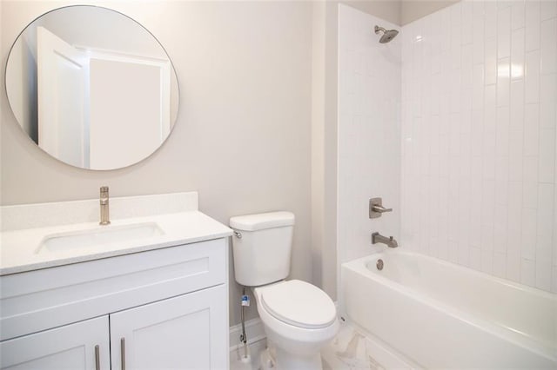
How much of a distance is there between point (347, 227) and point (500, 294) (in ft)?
3.14

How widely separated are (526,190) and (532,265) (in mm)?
424

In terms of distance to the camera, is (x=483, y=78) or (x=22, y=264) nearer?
(x=22, y=264)

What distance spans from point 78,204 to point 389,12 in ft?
7.87

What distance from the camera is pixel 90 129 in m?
1.34

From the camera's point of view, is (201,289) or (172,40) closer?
(201,289)

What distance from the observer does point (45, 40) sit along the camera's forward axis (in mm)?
1230

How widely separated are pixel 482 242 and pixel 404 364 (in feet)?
2.96

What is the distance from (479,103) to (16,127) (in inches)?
96.5

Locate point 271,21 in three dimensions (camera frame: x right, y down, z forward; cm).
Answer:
(-4, -103, 180)

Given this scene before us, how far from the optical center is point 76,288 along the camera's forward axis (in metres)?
0.91

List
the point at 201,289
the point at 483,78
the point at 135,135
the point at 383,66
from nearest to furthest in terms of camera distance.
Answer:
the point at 201,289
the point at 135,135
the point at 483,78
the point at 383,66

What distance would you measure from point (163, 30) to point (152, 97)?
345 mm

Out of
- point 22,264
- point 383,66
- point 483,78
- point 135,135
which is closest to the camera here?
point 22,264

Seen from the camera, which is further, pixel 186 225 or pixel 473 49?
pixel 473 49

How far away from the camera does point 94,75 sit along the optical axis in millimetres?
1327

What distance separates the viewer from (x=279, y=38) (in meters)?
1.83

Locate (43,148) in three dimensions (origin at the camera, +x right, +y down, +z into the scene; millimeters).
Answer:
(-1016, -160, 1246)

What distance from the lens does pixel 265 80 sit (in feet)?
5.90

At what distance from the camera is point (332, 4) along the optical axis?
1856mm

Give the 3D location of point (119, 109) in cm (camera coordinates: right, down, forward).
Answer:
(-77, -36, 139)

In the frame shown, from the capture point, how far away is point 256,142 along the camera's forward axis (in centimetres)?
179

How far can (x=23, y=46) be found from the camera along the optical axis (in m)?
1.19
